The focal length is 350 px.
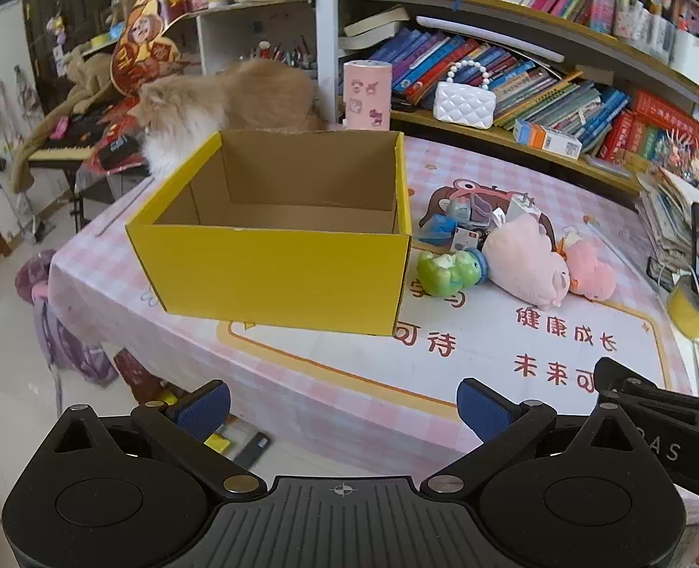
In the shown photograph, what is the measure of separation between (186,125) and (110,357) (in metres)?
0.87

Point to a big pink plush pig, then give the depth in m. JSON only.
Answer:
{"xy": [525, 260], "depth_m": 0.327}

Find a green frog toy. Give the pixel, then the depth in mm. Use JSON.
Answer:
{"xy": [446, 271], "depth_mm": 332}

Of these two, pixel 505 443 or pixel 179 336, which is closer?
pixel 505 443

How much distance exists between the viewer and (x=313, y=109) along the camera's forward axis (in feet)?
2.24

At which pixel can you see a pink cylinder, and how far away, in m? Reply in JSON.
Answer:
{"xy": [367, 94], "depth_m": 0.556}

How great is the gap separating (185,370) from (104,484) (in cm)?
34.6

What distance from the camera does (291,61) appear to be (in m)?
0.84

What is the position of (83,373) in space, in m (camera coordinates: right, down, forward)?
(-0.972, 0.316, 0.971)

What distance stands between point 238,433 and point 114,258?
2.453 ft

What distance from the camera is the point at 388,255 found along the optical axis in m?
0.25

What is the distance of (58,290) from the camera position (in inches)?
17.06

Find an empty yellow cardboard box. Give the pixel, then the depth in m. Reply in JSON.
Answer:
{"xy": [269, 265], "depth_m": 0.273}

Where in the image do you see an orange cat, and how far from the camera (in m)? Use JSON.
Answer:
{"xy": [232, 100], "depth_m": 0.556}

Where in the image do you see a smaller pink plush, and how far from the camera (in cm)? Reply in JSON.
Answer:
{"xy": [589, 271], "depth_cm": 34.1}

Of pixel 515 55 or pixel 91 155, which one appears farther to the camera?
pixel 91 155

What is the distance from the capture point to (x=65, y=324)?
1.602 feet

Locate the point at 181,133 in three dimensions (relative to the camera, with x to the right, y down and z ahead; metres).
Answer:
(-0.288, -0.262, 0.513)

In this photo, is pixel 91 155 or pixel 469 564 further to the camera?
pixel 91 155

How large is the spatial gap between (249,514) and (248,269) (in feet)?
0.80

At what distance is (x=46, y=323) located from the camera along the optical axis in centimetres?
89.1

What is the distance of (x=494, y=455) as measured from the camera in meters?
0.07

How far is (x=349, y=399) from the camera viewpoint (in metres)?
0.28
